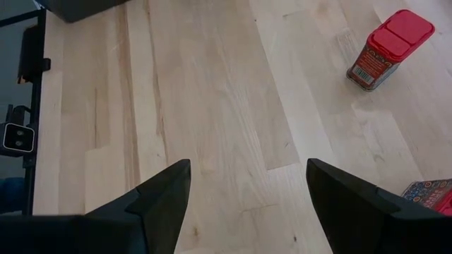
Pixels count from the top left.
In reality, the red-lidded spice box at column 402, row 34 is 47 mm wide.
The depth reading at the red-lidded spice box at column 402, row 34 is 260 mm.
